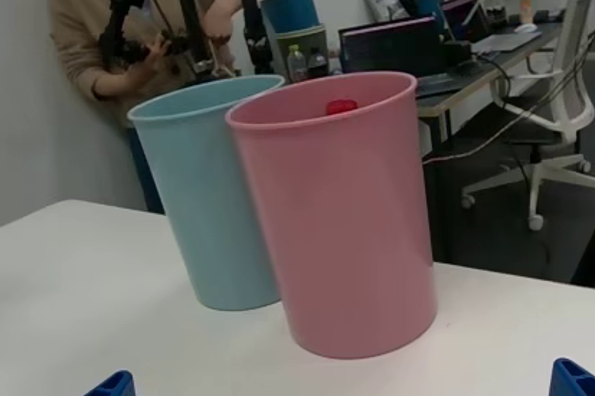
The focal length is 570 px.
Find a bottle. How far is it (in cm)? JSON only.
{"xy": [296, 65], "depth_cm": 169.9}
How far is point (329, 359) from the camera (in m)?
0.506
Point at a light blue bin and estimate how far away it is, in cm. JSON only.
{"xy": [198, 170], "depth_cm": 53.8}
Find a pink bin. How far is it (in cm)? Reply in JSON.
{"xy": [345, 222], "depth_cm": 44.3}
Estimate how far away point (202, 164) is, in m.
0.536
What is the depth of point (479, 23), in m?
2.207
